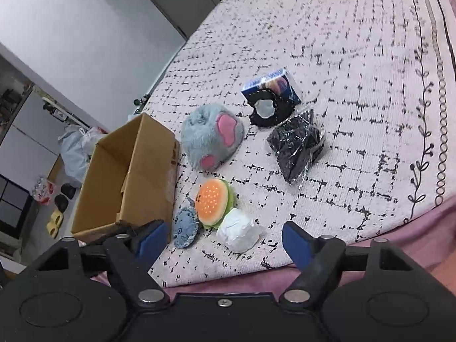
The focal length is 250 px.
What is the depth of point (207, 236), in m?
0.31
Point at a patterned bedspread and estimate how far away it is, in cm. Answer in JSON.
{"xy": [370, 43], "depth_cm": 28.6}
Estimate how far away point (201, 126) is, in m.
0.34
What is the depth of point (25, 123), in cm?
181.6
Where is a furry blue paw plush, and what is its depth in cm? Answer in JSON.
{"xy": [213, 131], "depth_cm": 32.5}
